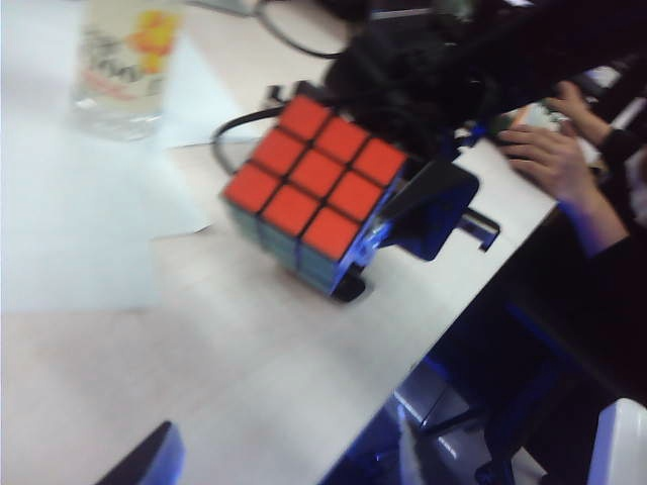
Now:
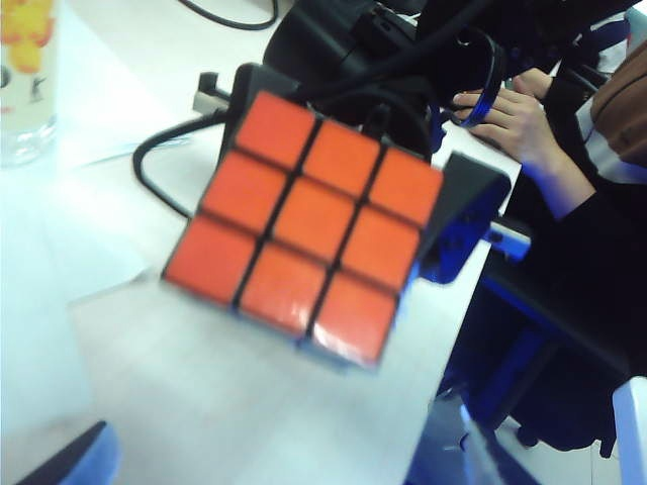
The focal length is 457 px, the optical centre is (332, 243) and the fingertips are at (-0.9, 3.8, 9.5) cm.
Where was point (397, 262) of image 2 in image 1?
[364, 205]
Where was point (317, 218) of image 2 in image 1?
[318, 172]
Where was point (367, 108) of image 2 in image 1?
[386, 121]
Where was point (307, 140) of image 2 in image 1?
[321, 126]
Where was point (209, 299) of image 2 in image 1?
[245, 210]
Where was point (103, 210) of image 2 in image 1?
[187, 180]
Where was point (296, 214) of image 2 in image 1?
[305, 168]
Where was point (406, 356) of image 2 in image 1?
[401, 328]
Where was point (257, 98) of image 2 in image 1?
[296, 98]
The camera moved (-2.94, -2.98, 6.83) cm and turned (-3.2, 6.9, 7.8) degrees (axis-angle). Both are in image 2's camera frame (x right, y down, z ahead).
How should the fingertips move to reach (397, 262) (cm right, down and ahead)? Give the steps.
Match in image 1: (364, 205)
Lens distortion: small
Without the rotation = (364, 205) rotated by (3.2, -6.9, -7.8) degrees = (302, 179)
Shift in x = 302 - 397 = -95 px
Pixels from centre = 302 - 332 = -30 px
Depth = (focal length * move right - pixels from centre * move ahead) / shift = (457 * (-2.94) - (-30) * 6.83) / (-95) = (-1343.58 - (-204.9)) / (-95) = -1138.68 / (-95) = 12.0 cm
Right of the camera = (x - centre x) * depth / focal length = (397 - 332) * 12.0 / 457 = 1.7 cm
Down from the camera = (y - centre y) * depth / focal length = (262 - 243) * 12.0 / 457 = 0.5 cm
Offset = (right, down, depth) - fingertips = (1.7, 0.5, 12.0) - (-0.9, 3.8, 9.5) = (2.6, -3.3, 2.5) cm
Between the fingers? no
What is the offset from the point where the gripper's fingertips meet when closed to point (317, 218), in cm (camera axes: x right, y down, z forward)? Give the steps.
Match in image 1: (318, 172)
Lens distortion: small
Without the rotation = (318, 172) rotated by (3.2, -6.9, -7.8) degrees = (251, 151)
Shift in y = 151 - 218 = -67 px
Pixels from centre = 151 - 243 = -92 px
Depth = (focal length * move down - pixels from centre * move ahead) / shift = (457 * (-2.98) - (-92) * 6.83) / (-67) = (-1361.86 - (-628.36)) / (-67) = -733.5 / (-67) = 10.9 cm
Right of the camera = (x - centre x) * depth / focal length = (317 - 332) * 10.9 / 457 = -0.4 cm
Down from the camera = (y - centre y) * depth / focal length = (218 - 243) * 10.9 / 457 = -0.6 cm
Offset = (right, down, depth) - fingertips = (-0.4, -0.6, 10.9) - (-0.9, 3.8, 9.5) = (0.5, -4.4, 1.4) cm
Between the fingers? no
